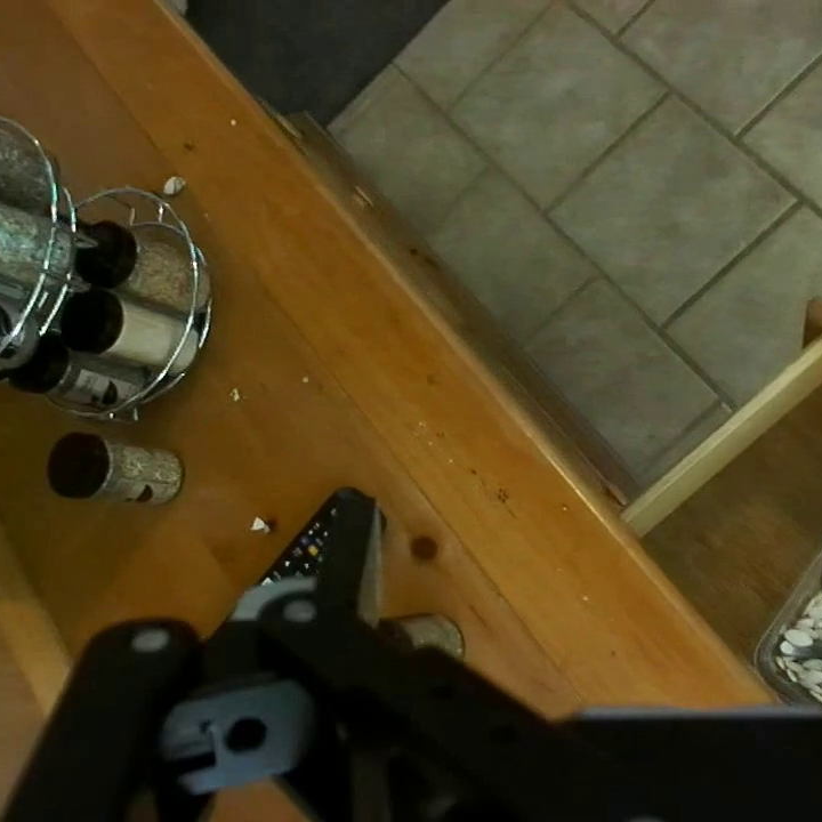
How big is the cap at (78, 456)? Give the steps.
Actual size ≈ 4.3 cm
Edges: (78, 433), (78, 498)
Apparent size = 498 - 433 = 65 px
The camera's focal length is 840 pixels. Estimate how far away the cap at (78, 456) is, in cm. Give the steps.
Distance = focal length × actual size / apparent size = 840 × 4.3 / 65 = 55.6 cm
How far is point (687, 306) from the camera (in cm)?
137.3
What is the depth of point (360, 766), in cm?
9.7
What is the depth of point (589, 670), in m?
0.496
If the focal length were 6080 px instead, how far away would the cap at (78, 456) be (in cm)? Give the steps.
Distance = focal length × actual size / apparent size = 6080 × 4.3 / 65 = 402.2 cm
